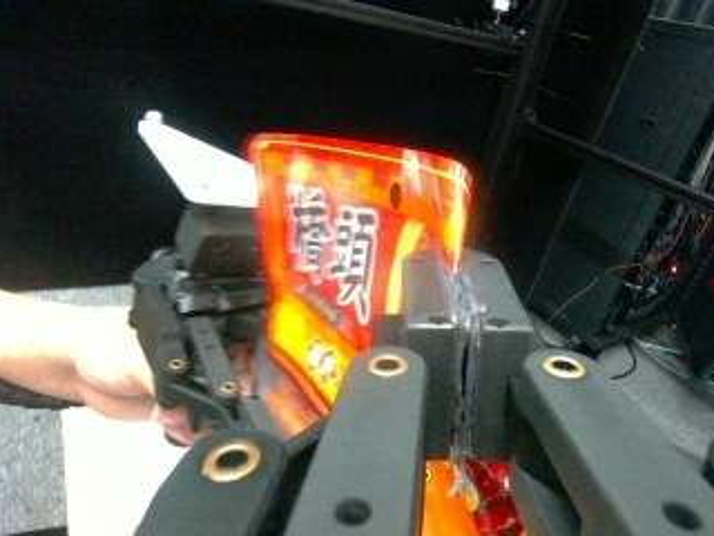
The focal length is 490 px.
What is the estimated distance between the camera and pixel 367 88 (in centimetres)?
134.8

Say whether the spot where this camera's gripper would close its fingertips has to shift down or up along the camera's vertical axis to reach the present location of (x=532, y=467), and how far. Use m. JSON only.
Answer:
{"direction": "down", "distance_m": 0.024}

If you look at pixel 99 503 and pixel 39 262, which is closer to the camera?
pixel 99 503

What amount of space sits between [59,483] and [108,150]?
2.451ft

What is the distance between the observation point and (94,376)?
0.264 meters

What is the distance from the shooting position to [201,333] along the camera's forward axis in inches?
8.49

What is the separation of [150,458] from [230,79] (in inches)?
39.20

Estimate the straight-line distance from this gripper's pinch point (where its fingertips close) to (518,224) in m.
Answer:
1.718

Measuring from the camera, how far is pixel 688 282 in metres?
1.904

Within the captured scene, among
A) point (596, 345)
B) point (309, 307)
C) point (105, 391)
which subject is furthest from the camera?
point (596, 345)

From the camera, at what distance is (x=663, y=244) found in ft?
5.845

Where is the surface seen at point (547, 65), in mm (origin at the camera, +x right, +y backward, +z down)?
(624, -1531, -661)

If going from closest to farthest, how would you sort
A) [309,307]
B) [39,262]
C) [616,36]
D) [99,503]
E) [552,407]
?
1. [552,407]
2. [309,307]
3. [99,503]
4. [39,262]
5. [616,36]

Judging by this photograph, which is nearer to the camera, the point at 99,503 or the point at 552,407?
the point at 552,407

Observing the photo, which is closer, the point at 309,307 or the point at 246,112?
the point at 309,307

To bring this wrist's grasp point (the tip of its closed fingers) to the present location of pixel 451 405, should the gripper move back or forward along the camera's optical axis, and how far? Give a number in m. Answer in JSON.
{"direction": "back", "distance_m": 0.031}

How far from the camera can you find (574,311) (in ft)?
5.520

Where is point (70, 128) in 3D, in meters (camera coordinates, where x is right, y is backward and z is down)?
(-0.635, -1.133, -0.312)

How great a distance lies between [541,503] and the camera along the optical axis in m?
0.067

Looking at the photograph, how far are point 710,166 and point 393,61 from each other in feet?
3.837

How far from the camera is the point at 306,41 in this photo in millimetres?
1230

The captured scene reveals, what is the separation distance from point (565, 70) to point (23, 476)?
1809mm

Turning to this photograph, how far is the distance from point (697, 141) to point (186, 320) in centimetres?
164.4

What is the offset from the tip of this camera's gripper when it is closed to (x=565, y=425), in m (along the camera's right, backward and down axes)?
(0.007, 0.053, 0.013)

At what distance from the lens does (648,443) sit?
0.054 m

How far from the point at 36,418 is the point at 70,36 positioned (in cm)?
88.3

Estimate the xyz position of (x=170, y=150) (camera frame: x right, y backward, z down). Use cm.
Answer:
(-8.1, -22.0, -5.2)
